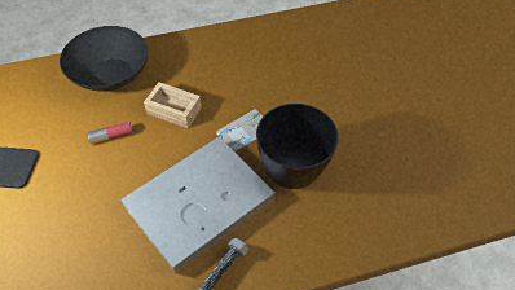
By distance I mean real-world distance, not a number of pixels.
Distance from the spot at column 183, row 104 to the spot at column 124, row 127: 109 mm
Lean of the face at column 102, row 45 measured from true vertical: 43 deg
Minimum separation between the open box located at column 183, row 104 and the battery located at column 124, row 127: 37 mm
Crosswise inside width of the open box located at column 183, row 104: 34 mm
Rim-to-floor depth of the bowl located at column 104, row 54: 47 mm
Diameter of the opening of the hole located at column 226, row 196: 16 mm
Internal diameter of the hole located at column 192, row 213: 37 mm
